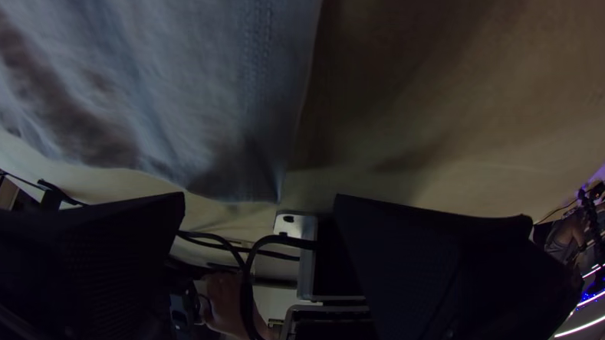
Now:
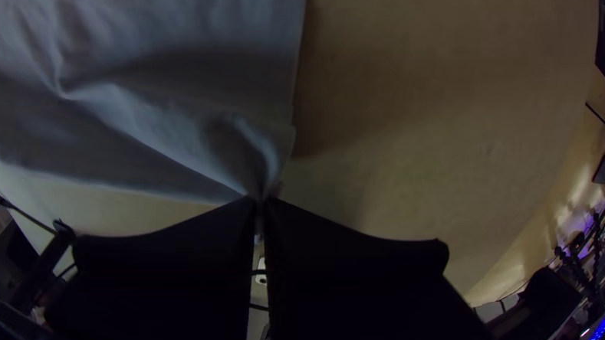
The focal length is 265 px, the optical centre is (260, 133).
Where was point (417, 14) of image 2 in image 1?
out of view
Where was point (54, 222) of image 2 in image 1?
[39, 183]
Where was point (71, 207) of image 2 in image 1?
[42, 166]
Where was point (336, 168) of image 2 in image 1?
[419, 94]
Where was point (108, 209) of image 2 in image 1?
[73, 165]
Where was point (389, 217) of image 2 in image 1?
[472, 167]
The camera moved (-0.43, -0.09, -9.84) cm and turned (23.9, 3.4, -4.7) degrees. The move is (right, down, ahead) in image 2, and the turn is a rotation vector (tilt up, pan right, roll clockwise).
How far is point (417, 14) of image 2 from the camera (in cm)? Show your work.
Match in image 1: out of view, so can't triangulate
Depth ≈ 11.9 cm
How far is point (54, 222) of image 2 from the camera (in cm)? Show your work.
Match in image 1: (39, 183)
Lens distortion: too large to triangulate
Depth ≈ 28.8 cm
